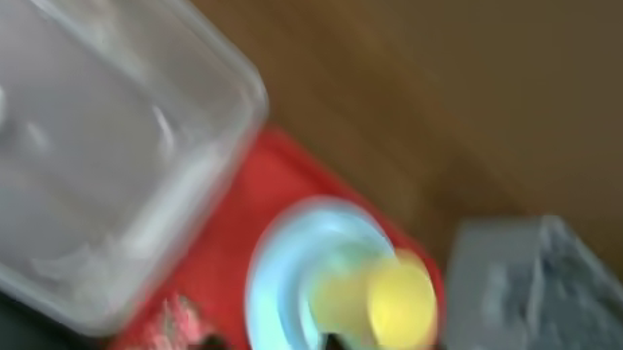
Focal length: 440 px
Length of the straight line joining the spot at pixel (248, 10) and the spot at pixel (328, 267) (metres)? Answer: ~0.258 metres
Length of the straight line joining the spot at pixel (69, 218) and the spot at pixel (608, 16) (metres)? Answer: ~0.488 metres
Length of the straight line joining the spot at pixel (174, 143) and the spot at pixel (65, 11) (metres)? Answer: ~0.123 metres
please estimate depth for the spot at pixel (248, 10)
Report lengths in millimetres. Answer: ~428 millimetres
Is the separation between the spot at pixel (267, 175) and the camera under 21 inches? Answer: yes
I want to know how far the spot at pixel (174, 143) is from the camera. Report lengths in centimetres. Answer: ~34.7 centimetres
